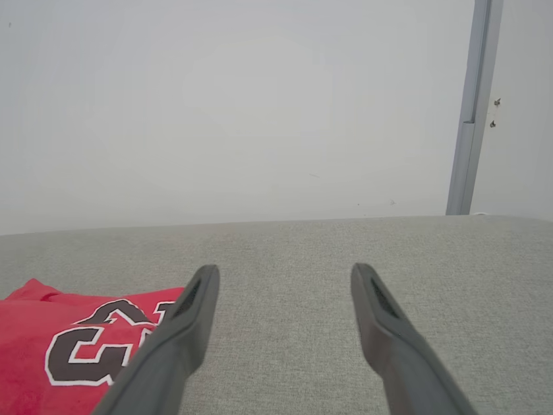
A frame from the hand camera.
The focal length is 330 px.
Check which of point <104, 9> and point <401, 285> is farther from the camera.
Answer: point <104, 9>
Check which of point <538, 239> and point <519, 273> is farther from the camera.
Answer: point <538, 239>
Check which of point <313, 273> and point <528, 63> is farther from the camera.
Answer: point <528, 63>
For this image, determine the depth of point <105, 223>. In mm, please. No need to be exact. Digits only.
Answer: 711
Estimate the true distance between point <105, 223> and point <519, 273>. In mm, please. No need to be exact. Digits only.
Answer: 733
